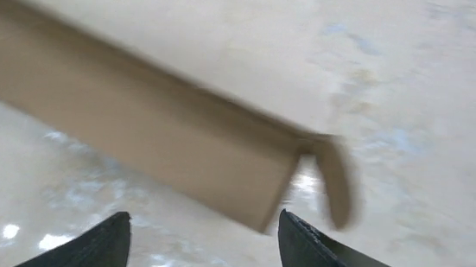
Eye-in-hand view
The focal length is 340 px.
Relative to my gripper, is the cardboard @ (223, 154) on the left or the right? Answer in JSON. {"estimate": "right"}
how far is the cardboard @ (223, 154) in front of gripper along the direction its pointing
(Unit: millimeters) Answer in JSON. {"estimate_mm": 56}
